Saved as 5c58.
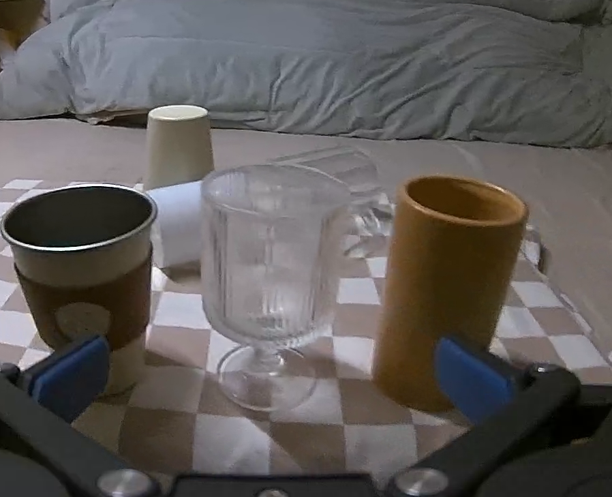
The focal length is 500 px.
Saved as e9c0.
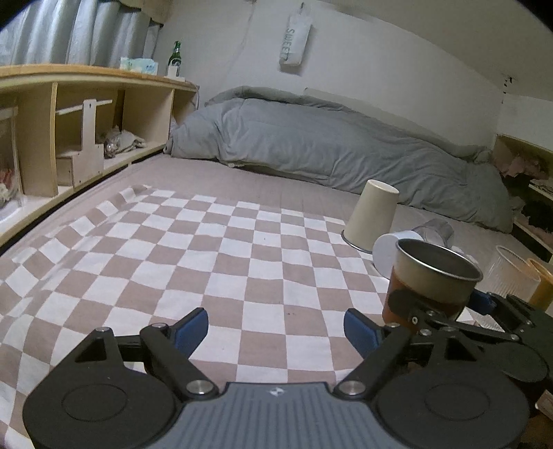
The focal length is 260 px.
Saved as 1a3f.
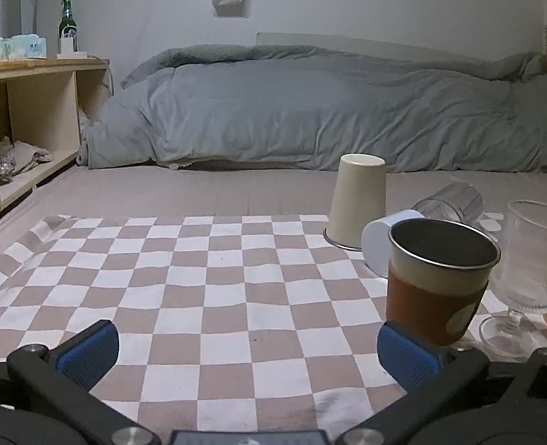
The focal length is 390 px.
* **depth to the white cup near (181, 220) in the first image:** 366 mm
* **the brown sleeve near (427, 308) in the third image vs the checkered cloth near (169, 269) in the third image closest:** the brown sleeve
